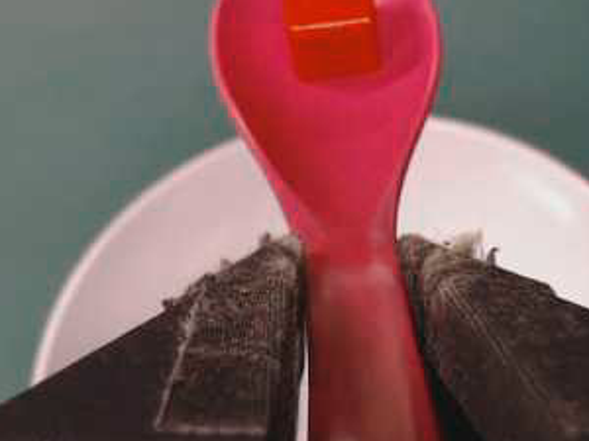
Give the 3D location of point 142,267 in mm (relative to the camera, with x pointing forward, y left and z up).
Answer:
(338, 40, -13)

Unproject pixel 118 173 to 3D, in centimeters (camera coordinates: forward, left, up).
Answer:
(42.8, 5.9, 1.6)

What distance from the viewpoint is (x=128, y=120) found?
1.452 ft

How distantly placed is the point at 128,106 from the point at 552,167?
17.5 cm

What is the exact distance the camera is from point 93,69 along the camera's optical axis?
0.459m

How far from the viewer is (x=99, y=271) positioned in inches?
12.94

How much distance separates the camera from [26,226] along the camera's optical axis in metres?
0.419

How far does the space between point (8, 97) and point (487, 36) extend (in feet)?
0.562

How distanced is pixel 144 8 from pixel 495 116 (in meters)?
0.140

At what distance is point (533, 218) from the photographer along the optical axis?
0.332 metres

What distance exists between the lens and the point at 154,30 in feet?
1.536

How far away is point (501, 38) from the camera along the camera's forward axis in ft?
1.465

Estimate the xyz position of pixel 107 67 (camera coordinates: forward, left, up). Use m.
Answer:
(0.459, 0.068, 0.055)

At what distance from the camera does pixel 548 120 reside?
1.385 feet

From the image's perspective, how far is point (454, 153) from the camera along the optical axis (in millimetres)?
338
